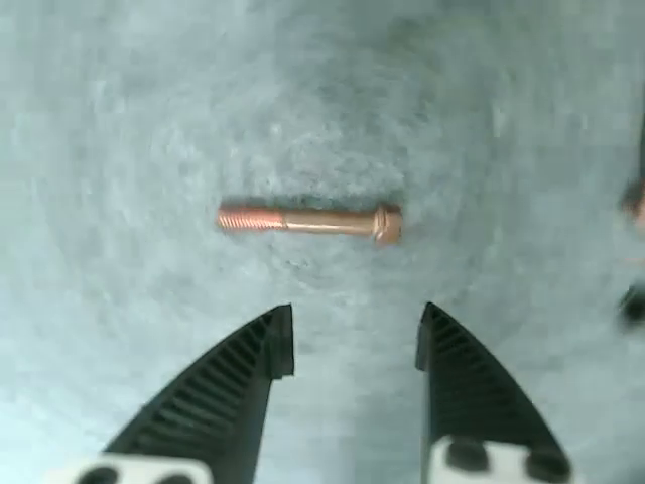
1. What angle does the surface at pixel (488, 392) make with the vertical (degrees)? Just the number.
6
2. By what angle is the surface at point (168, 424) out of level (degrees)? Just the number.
85
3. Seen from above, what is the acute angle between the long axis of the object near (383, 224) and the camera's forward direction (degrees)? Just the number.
81
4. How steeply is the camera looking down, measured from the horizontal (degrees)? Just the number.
66
